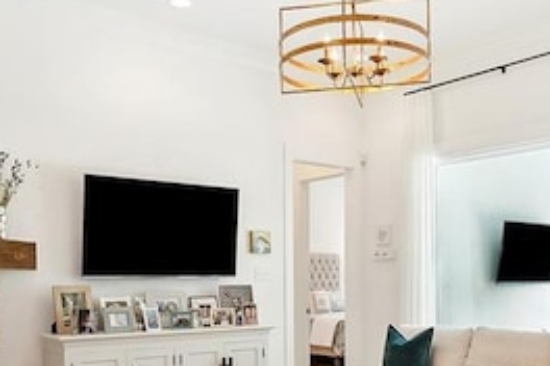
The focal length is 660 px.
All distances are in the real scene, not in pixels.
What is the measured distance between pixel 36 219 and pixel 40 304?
595 mm

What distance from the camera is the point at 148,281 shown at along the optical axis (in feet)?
16.8

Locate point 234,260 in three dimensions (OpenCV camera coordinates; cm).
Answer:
(-33, 67, 548)

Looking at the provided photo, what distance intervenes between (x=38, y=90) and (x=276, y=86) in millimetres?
2143

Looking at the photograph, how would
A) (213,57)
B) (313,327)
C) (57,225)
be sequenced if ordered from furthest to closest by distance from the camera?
(313,327)
(213,57)
(57,225)

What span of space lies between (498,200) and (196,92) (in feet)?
9.38

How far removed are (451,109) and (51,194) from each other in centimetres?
343

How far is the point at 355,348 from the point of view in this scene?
6367mm

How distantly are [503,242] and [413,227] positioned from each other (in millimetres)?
828

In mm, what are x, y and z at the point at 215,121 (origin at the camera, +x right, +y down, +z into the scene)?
(-489, -490, 5681)

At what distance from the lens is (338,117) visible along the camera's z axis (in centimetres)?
650

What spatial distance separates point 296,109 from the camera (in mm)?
6201

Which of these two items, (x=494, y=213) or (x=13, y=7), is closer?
(x=13, y=7)

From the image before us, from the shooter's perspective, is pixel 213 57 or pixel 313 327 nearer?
pixel 213 57

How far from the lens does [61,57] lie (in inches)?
195

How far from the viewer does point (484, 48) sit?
5684 millimetres

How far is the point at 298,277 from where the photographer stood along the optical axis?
22.6 ft

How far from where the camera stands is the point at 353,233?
6.57 meters

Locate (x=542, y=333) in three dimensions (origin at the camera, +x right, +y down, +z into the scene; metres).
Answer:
(1.77, 1.00, 4.17)

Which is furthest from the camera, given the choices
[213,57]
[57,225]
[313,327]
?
[313,327]

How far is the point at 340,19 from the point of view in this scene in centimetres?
301

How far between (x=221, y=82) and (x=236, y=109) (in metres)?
0.25
